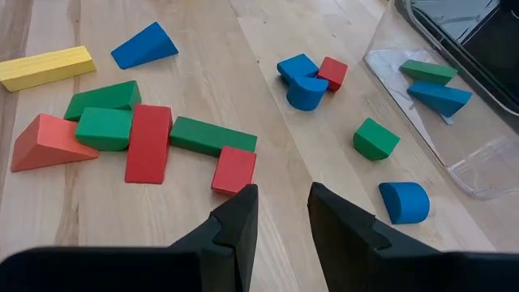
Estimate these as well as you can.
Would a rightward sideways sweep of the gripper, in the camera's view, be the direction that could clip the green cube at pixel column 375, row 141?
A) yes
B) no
A) yes
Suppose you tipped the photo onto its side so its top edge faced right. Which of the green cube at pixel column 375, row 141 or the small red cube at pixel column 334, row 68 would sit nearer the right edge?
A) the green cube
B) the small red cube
B) the small red cube
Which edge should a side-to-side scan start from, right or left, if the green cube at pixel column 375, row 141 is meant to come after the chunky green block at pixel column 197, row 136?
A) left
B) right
A) left
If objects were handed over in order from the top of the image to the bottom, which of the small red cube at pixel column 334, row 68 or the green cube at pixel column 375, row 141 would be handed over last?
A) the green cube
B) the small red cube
A) the green cube
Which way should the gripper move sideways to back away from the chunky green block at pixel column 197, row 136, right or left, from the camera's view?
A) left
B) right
B) right
